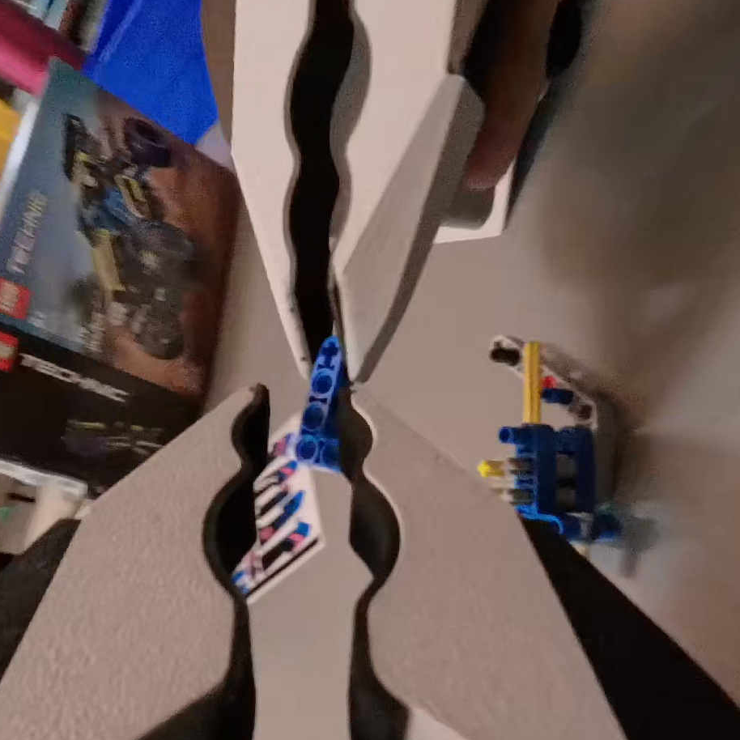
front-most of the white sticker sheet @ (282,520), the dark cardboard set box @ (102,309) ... the white sticker sheet
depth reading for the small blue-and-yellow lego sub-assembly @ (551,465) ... 7 in
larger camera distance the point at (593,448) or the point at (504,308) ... the point at (504,308)
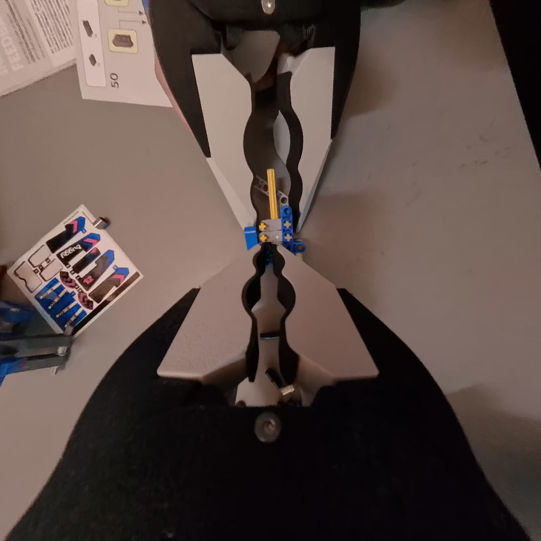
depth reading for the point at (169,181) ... 7 in
